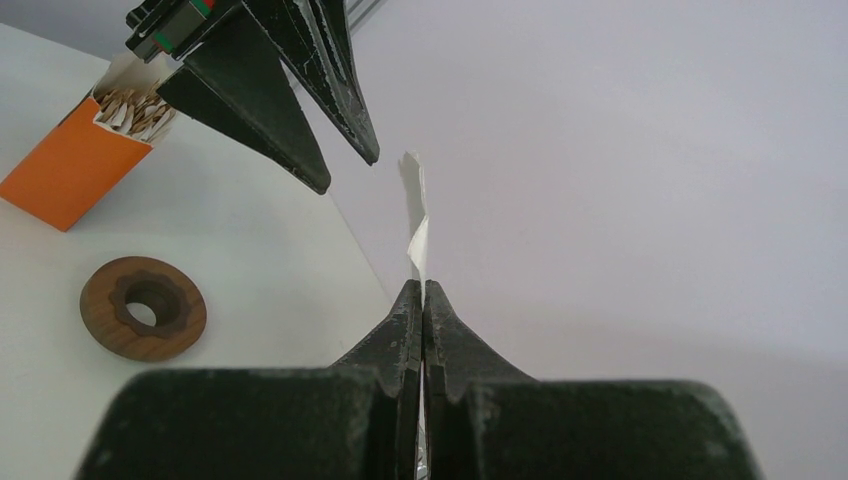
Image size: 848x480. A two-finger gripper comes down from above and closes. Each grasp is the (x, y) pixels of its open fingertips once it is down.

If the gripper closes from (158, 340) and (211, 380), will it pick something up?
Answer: No

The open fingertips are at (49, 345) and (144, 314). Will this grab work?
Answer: Yes

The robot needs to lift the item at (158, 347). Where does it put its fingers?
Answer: [[142, 316], [196, 355]]

